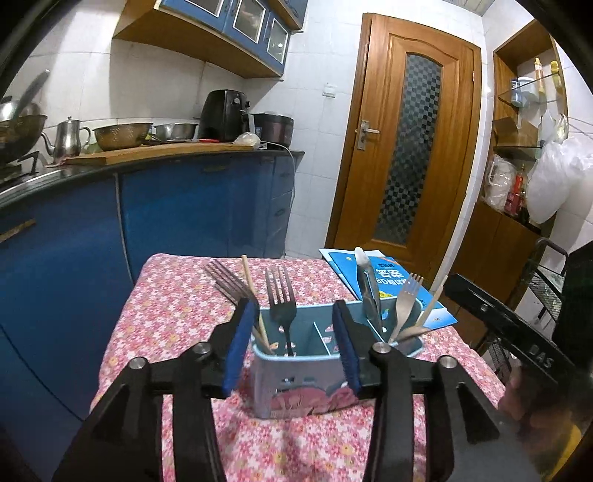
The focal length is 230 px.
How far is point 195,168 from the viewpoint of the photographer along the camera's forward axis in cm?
59.7

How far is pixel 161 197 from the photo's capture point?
0.504m

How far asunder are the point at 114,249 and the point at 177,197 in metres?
0.236

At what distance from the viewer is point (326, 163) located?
1433 millimetres

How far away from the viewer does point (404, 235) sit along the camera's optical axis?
1403 millimetres

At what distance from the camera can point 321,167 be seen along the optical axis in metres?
1.450

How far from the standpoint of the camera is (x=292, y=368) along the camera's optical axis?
6.05 inches

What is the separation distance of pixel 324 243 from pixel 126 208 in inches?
54.37

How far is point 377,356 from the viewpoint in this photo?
0.071 metres

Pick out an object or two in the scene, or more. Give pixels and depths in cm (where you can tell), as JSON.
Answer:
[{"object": "chopstick", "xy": [248, 277]}, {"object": "steel fork", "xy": [280, 293]}, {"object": "blue workbook", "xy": [389, 276], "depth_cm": 49.5}, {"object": "light-blue utensil caddy", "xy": [308, 386], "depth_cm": 16.8}, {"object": "pale fork", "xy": [406, 297], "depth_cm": 24.0}, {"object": "knife", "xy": [365, 282], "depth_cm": 22.3}]

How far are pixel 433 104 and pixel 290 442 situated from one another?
1.620 metres

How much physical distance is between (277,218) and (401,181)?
0.814 metres

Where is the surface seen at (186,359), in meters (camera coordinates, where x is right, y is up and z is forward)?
(-0.039, -0.040, 0.067)

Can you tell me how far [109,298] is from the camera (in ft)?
1.312

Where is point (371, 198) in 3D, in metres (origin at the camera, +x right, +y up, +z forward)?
(0.470, 0.298, 1.331)

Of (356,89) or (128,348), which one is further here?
(356,89)

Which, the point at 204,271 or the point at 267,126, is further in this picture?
the point at 267,126

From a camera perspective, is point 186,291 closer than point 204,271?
Yes
